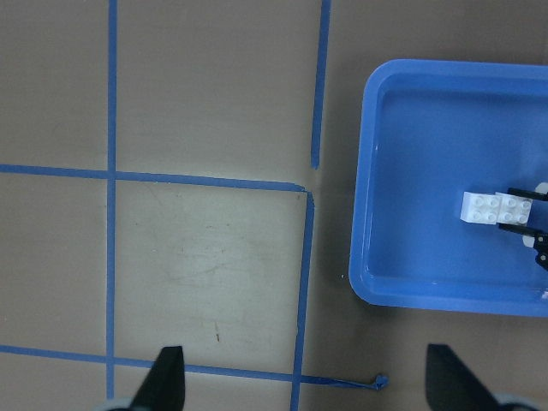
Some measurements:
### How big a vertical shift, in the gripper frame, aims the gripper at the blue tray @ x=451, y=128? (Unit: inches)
Up: 4.4 inches

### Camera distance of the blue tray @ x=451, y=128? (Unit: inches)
17.5 inches

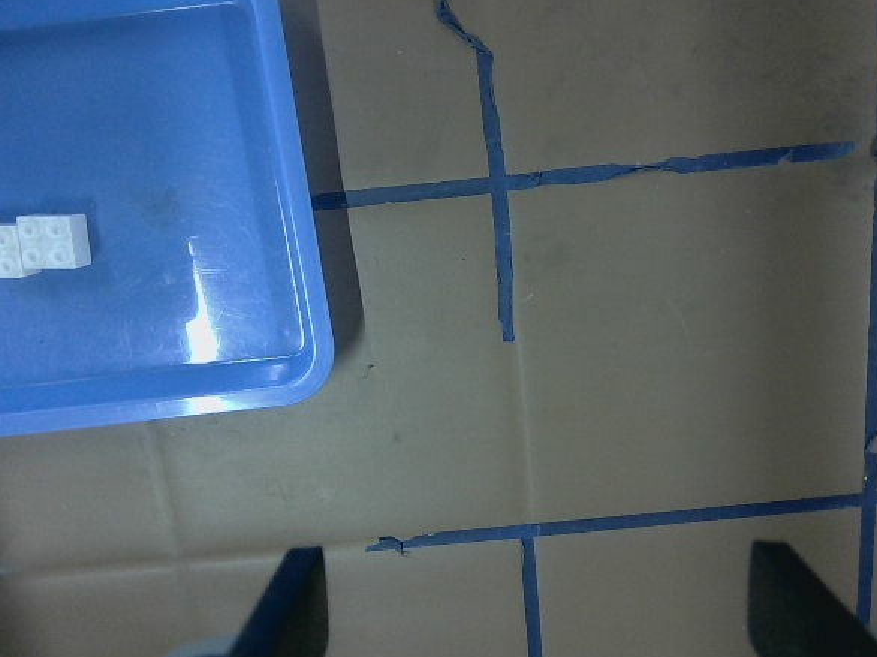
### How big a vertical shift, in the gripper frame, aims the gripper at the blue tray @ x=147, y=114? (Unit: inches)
Up: 5.7 inches

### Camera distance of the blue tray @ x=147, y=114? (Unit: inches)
16.5 inches

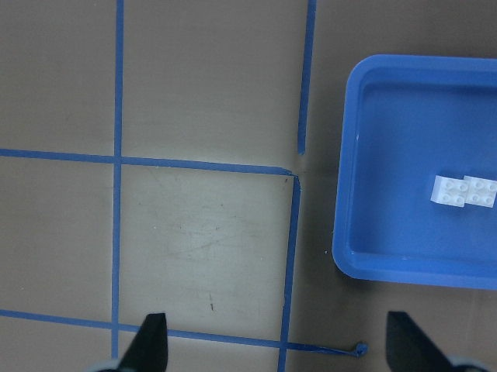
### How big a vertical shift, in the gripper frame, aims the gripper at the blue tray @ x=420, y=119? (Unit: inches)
Up: 4.2 inches

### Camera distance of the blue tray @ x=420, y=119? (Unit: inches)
17.3 inches

